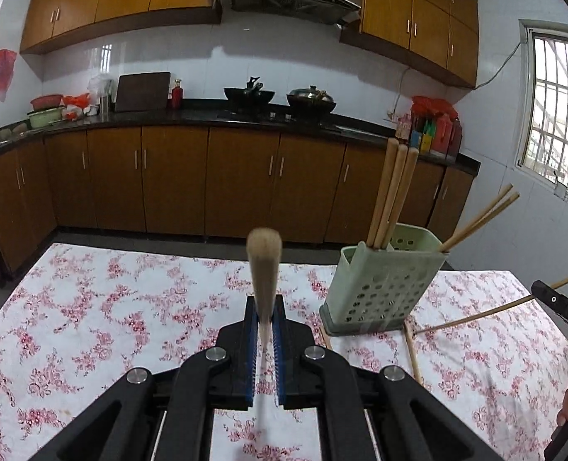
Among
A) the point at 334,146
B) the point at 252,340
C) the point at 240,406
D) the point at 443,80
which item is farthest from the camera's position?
the point at 443,80

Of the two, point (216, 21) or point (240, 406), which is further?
point (216, 21)

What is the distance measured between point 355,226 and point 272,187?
0.618 meters

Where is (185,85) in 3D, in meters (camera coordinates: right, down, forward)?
(-0.687, -1.057, 1.524)

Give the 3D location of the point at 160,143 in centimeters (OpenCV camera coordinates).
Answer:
(-65.1, -47.2, 120.1)

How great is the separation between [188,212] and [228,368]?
4.827ft

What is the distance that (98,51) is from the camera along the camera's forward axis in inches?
47.87

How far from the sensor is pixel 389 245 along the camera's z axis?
0.259 meters

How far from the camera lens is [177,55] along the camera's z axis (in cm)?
140.5

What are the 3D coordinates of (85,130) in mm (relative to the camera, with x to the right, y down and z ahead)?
(-1119, -593, 1054)

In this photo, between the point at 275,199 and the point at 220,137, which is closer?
the point at 220,137

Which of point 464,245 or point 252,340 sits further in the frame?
point 464,245

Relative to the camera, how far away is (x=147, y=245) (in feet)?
4.636

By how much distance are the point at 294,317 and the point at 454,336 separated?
279 millimetres

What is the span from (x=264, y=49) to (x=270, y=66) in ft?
0.491

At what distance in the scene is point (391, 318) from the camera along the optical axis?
12.64 inches

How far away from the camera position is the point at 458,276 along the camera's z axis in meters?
0.506

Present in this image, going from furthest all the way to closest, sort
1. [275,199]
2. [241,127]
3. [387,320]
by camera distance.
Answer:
[275,199] → [241,127] → [387,320]

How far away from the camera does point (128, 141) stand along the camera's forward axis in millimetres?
1152

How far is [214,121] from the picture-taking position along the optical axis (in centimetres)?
120.3

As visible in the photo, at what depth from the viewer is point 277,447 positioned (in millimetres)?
174

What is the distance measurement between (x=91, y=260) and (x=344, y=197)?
1.402 meters

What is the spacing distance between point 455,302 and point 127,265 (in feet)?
1.983
